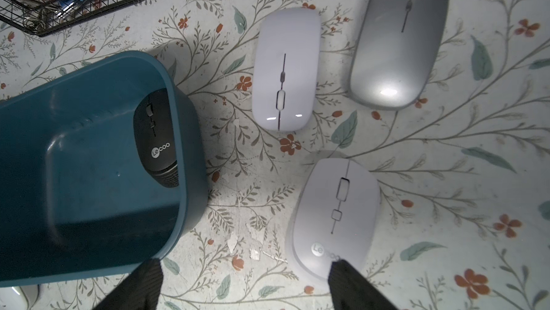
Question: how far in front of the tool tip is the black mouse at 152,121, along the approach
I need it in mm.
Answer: ~126mm

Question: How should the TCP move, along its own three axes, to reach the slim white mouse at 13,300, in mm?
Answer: 302mm to the left, 189mm down, 93mm forward

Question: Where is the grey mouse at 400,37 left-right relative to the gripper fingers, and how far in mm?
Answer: 118mm to the right

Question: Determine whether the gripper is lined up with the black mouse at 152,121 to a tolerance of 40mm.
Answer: no

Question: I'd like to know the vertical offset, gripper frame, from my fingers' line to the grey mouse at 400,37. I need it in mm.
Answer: 91mm up

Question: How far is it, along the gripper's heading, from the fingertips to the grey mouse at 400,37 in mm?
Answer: ~119mm

